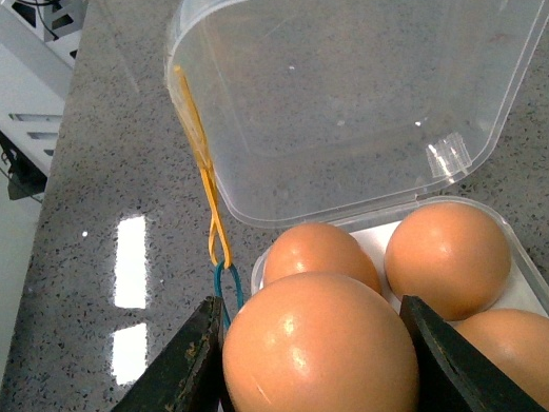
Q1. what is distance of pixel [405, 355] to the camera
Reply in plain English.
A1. From where the picture was taken, pixel [405, 355] is about 3.1 inches away.

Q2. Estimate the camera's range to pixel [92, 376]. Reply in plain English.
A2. The depth at pixel [92, 376] is 7.6 inches.

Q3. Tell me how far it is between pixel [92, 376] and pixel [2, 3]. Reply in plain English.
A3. In the real scene, pixel [92, 376] and pixel [2, 3] are separated by 46.1 inches, point to point.

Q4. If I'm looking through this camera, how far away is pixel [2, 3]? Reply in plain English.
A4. The camera's distance to pixel [2, 3] comes out to 40.4 inches.

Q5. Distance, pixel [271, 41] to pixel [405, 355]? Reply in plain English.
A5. The real-world distance between pixel [271, 41] and pixel [405, 355] is approximately 4.5 inches.

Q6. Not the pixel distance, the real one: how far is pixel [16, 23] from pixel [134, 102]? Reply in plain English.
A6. The actual distance between pixel [16, 23] and pixel [134, 102] is close to 38.9 inches.

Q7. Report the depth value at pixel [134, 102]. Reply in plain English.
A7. Pixel [134, 102] has a depth from the camera of 13.1 inches.

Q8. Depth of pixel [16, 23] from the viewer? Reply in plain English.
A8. The z-distance from the camera to pixel [16, 23] is 41.8 inches.

